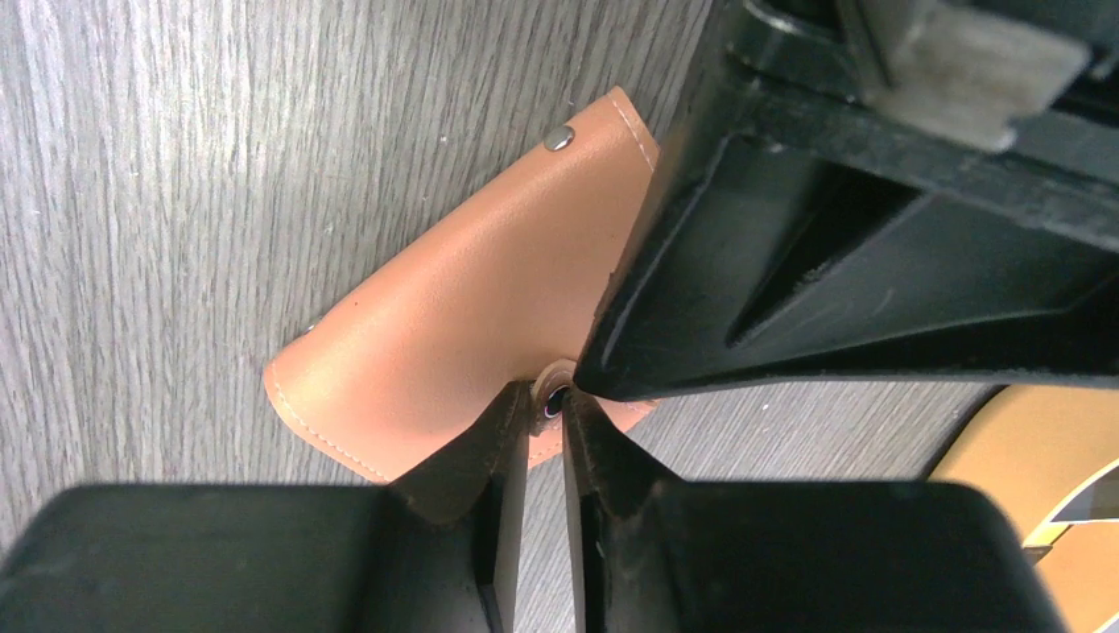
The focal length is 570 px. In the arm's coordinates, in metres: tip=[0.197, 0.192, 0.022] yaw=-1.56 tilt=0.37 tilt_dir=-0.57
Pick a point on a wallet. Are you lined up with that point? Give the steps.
Wallet: at (467, 319)
Spot straight below the gripper: (541, 392)
Offset right in the picture ≈ -0.018 m
Offset up in the picture ≈ 0.024 m
Picture right, in the arm's axes = (cos(yaw), sin(yaw)) = (cos(-1.56), sin(-1.56)) = (0.011, -1.000)
Picture up, in the arm's axes = (-sin(yaw), cos(yaw)) = (1.000, 0.011)
Move = offset right · picture right + offset up · picture up = -0.018 · (0.011, -1.000) + 0.024 · (1.000, 0.011) = (0.024, 0.018) m
Goal = tip + move = (0.197, 0.192) + (0.024, 0.018) = (0.221, 0.210) m
Distance to move = √(0.024² + 0.018²) = 0.030 m
Lined up (within 0.02 m)? 0.030 ≥ 0.02, so no
